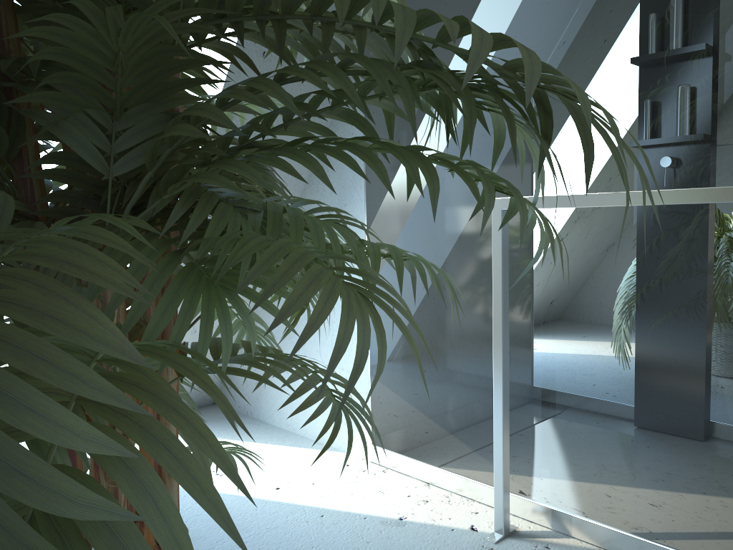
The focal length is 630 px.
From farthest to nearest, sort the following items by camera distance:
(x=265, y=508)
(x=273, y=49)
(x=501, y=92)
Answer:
(x=265, y=508) → (x=273, y=49) → (x=501, y=92)

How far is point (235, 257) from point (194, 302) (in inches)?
3.9

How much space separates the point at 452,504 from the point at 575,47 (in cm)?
126

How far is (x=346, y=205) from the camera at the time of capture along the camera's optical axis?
2136 millimetres

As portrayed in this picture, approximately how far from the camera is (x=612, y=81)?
145 centimetres

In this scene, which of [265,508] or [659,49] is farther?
[265,508]

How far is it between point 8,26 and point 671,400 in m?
1.40

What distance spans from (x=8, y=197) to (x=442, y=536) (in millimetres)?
1447

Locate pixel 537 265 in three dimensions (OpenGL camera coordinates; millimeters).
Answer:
(440, 25, -1628)

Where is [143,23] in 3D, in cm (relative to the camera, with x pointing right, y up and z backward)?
(-16, 19, -47)

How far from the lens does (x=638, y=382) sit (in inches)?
57.5

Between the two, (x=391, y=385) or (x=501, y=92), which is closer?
(x=501, y=92)

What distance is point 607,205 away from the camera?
4.43 feet

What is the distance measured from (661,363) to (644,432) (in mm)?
172

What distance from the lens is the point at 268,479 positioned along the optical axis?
2.02 meters

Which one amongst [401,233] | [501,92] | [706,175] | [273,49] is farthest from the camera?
[401,233]

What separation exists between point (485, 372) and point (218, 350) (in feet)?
3.94

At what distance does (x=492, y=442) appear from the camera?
1774 millimetres

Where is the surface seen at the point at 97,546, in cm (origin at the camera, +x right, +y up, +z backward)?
(-10, -11, -25)

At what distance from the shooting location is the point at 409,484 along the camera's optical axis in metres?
1.96

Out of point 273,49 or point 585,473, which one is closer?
point 273,49

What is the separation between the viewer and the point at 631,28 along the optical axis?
1.41m

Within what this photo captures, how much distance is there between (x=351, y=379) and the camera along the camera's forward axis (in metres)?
0.37
